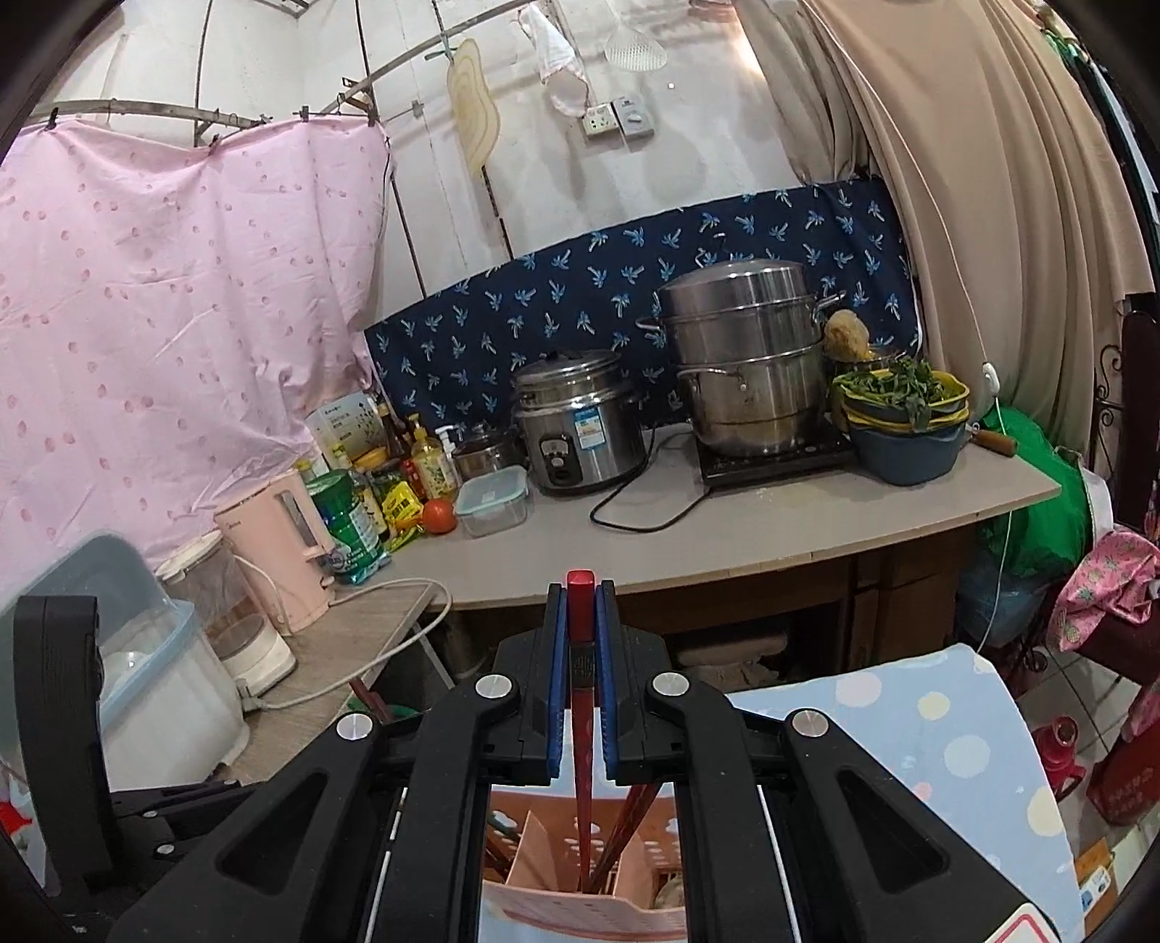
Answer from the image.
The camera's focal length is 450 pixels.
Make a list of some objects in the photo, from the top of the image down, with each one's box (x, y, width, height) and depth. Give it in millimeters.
1. stainless steel steamer pot: [637, 260, 206, 196], 648 mm
2. silver rice cooker: [513, 350, 132, 143], 836 mm
3. black induction cooker: [696, 421, 160, 70], 694 mm
4. blue plastic basin: [849, 422, 117, 65], 550 mm
5. clear plastic container: [455, 466, 76, 72], 832 mm
6. green canister: [306, 470, 83, 114], 792 mm
7. red tomato: [422, 498, 35, 37], 910 mm

